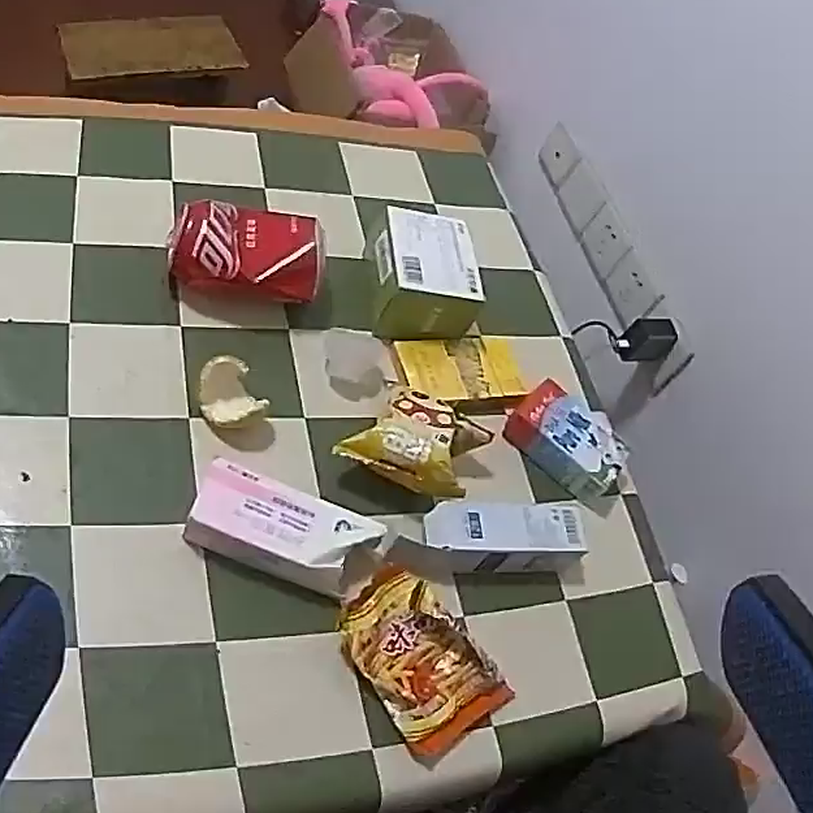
depth of the green box (centimeters):
54.6
the crushed red can tip-to-tip length (centimeters):
10.5
width of the green box (centimeters):
7.3
range to the crushed red can (centimeters):
52.5
line length the crushed red can @ [226, 249] to the green box @ [429, 290] (centimeters):
14.0
